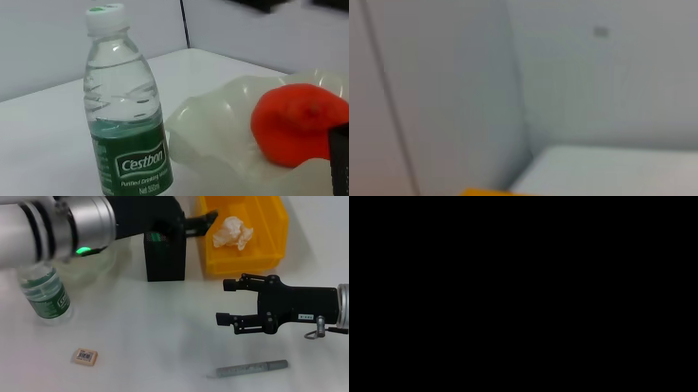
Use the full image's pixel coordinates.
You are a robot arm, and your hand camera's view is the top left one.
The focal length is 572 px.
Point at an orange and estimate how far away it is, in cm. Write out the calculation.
Position in the image: (302, 112)
Opposite edges: (271, 163), (321, 87)
Span in the image = √((321 - 271)² + (163 - 87)²) = 91 px
Real span ≈ 8.0 cm
Depth = focal length · real span / span in the image = 572 · 8.0 / 91 = 50.3 cm
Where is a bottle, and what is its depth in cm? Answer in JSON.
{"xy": [128, 145], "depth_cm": 43.8}
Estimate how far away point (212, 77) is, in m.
0.808
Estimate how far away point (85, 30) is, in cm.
92.4
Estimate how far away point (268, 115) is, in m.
0.507
